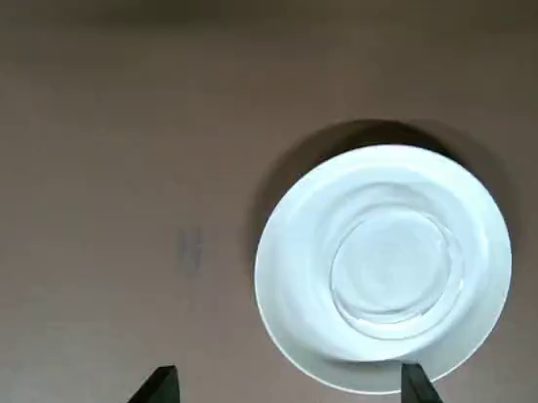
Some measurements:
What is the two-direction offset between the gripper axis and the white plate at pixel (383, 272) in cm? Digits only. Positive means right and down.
+6.0, -1.2
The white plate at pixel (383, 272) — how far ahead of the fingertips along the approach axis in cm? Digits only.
13.0
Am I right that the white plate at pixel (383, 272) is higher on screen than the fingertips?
yes
